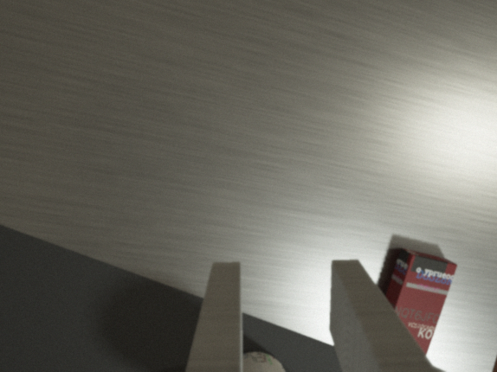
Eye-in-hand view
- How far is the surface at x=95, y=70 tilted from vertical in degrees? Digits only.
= 90
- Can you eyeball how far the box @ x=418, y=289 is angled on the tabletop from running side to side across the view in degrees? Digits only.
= 74
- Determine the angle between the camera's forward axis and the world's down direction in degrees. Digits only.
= 17
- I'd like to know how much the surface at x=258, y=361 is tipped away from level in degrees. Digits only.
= 90
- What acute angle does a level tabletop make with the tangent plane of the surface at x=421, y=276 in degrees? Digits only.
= 0
